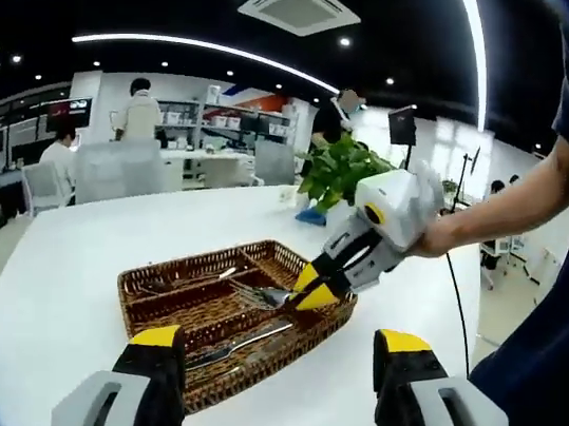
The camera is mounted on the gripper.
nearer the camera, the rectangular brown wicker tray @ 158,278 or point 222,43 = rectangular brown wicker tray @ 158,278
camera range to point 392,138 (feet) = 6.3
straight-line distance the rectangular brown wicker tray @ 158,278 to point 392,138 (feet) = 7.2
camera-to-point 269,56 distance (feet) = 10.3
point 413,124 or point 395,290 farther away = point 413,124
estimated depth of point 389,167 (feet) = 1.9
point 250,191 observed depth (feet) = 3.8
